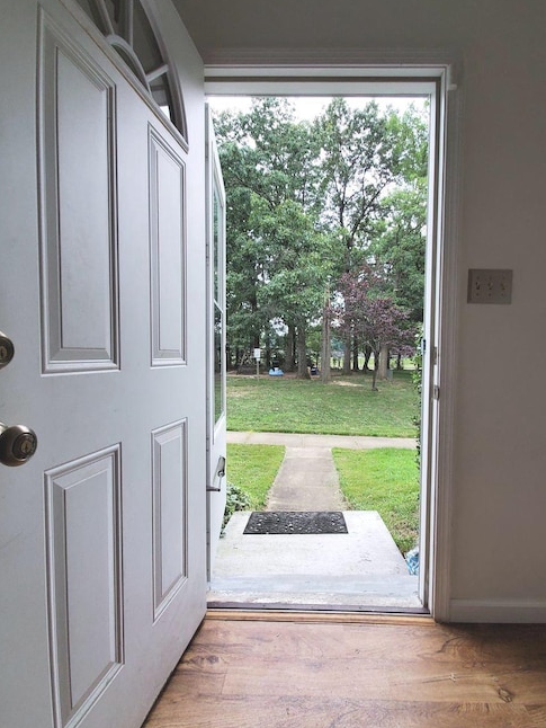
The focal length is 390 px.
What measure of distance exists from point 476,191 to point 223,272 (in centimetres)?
123

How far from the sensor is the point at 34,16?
2.42 ft

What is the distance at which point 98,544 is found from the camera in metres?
0.90

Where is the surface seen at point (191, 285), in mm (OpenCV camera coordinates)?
(-271, -267, 1387)

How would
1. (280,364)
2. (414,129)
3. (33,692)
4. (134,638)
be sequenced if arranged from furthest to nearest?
(280,364) > (414,129) > (134,638) > (33,692)

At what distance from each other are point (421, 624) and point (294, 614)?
0.48m

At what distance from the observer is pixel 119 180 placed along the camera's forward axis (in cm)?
98

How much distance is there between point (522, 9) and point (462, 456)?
1.65 metres

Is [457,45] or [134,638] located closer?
[134,638]

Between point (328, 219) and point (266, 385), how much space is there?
12.2 ft

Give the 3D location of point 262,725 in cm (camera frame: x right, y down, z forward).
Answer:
(-2, 98, 105)

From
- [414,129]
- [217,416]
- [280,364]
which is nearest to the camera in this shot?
[217,416]

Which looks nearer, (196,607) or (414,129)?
(196,607)

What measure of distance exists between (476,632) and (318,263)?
6.91 metres

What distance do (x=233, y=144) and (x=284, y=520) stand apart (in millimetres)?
7253

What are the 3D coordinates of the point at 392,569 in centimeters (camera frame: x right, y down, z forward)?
(62, 106, 195)

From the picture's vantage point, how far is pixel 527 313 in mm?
1403

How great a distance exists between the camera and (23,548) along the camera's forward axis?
70 cm

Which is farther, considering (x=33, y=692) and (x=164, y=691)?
(x=164, y=691)

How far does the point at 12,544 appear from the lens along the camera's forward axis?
682mm

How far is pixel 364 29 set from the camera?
1439 millimetres

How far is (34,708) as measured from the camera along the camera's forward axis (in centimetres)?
71

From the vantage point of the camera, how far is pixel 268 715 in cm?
108
